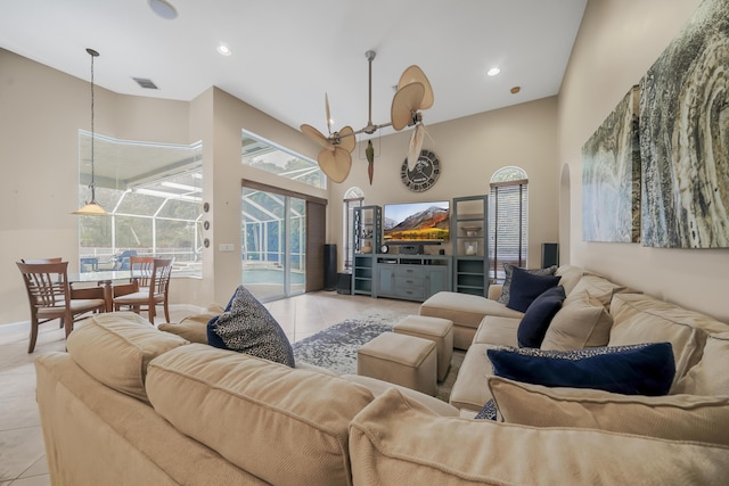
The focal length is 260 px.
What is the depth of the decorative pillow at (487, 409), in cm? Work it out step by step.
Opposite edges: (474, 417), (497, 417)
Actual size ≈ 7.6 cm
Size in pixels = 497 − 474 = 23 px
Distance from the camera = focal length × actual size ÷ size in pixels = 260 × 7.6 ÷ 23 = 85.9 cm
